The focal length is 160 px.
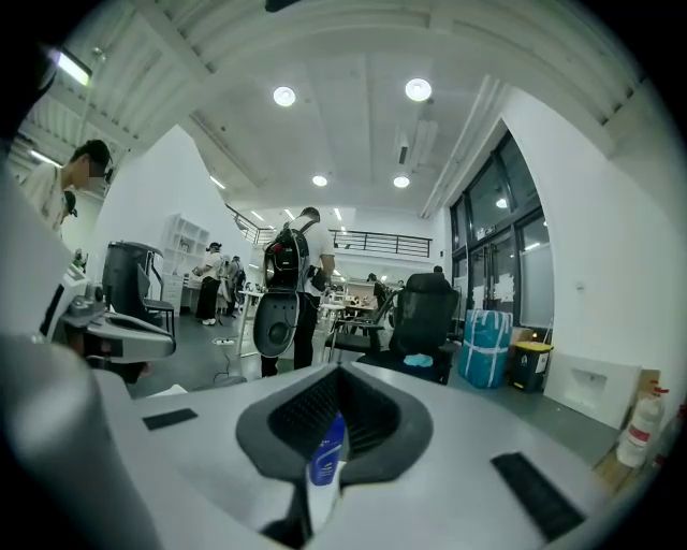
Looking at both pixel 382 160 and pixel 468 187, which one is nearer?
pixel 468 187

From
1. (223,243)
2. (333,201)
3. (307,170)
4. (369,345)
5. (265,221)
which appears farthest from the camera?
(265,221)

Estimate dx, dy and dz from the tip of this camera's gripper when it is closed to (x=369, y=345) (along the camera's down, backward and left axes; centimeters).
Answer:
(51.5, -121.5, -22.0)

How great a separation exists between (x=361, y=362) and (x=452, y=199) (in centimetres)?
530.8

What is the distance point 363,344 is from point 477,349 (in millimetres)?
1367

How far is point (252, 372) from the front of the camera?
137.4cm

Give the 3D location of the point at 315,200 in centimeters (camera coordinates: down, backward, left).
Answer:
(-306.4, -585.6, 116.2)

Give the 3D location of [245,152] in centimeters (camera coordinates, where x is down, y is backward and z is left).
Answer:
(-405.8, -387.9, 317.7)

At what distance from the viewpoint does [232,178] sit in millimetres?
4991

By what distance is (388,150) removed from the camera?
3742mm

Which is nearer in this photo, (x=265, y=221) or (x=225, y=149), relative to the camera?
(x=225, y=149)

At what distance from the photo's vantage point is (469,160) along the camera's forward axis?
272.4 centimetres

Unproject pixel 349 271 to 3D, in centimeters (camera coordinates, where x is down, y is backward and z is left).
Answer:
(-28.4, -577.3, -15.9)

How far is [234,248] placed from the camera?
3.632 meters

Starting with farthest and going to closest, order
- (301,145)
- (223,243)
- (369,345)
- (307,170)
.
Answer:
(307,170), (301,145), (223,243), (369,345)

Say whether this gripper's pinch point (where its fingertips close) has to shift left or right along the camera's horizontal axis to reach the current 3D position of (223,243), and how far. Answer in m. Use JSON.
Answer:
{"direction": "left", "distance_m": 2.844}

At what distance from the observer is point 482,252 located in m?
2.971

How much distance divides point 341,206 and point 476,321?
553.0cm

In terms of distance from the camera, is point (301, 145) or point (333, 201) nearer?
point (301, 145)

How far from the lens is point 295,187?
552.4 centimetres

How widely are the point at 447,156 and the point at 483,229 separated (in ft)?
7.458

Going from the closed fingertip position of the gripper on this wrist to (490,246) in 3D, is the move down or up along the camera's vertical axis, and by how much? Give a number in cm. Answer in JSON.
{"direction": "up", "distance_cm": 73.7}

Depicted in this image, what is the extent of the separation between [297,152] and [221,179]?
12.077 ft

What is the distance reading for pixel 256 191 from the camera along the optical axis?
5.771m

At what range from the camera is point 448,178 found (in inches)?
142.40

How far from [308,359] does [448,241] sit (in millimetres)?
4992

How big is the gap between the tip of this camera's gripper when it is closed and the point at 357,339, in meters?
1.458
